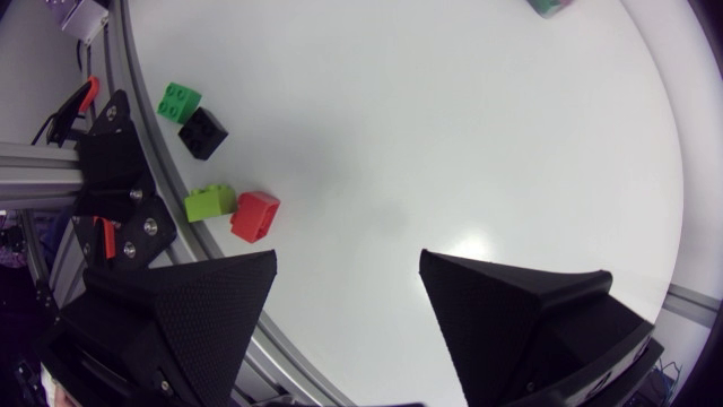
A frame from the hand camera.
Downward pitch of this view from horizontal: 86 degrees
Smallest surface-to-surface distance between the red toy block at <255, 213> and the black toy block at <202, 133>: 5.4 centimetres
